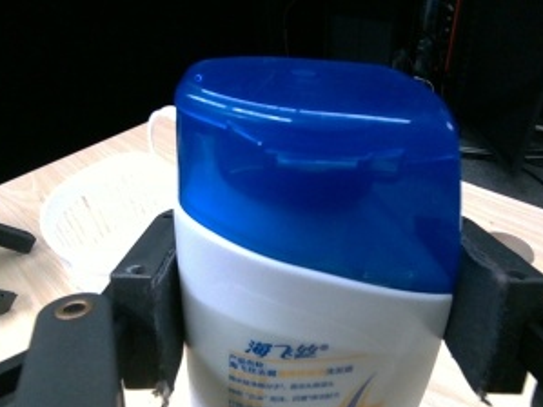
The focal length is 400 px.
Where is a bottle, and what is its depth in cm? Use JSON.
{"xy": [313, 258], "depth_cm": 6.6}
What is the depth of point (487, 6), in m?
1.453
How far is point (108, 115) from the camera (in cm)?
109.5
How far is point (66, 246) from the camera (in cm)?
31.6
